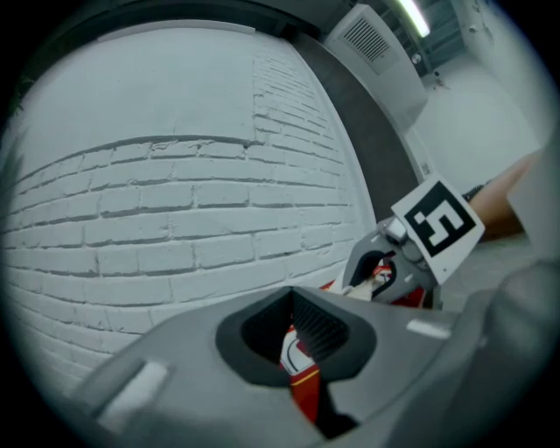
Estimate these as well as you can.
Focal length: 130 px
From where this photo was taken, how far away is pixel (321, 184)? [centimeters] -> approx. 42.6 cm
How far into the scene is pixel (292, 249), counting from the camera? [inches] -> approx. 13.0 in
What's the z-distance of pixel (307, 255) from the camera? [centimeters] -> approx. 34.7 cm
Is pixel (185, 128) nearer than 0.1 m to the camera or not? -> nope
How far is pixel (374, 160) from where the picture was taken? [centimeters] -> approx. 45.2 cm
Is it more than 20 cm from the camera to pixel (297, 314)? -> nope
